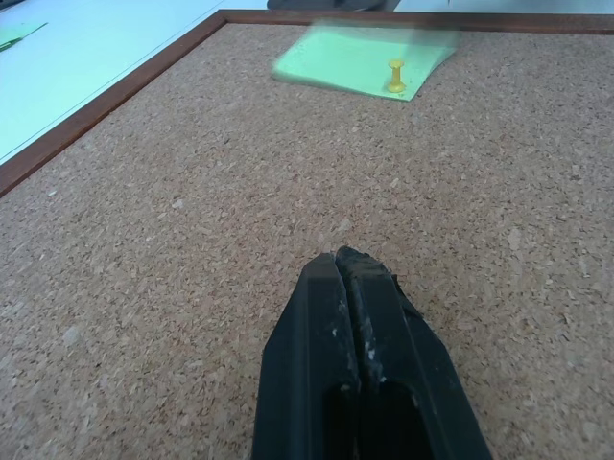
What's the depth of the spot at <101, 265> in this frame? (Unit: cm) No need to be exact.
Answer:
12
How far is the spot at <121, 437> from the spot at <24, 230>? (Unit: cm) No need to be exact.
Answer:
10
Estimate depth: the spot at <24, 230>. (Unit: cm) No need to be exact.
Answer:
14
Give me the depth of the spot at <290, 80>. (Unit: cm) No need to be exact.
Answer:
19
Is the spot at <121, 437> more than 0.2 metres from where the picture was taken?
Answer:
No
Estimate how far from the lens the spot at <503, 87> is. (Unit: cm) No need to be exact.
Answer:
16
